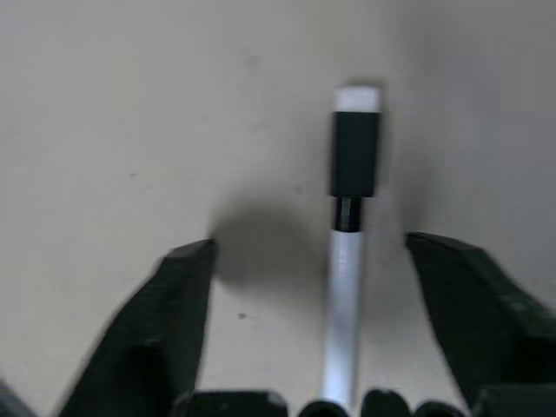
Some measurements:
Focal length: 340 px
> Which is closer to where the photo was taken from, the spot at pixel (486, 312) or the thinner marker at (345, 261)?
The spot at pixel (486, 312).
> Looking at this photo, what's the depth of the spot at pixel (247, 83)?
100 mm.
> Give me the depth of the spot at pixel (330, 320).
109 mm.
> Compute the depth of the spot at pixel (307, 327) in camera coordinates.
112 mm.
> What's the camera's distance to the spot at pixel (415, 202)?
103 mm.
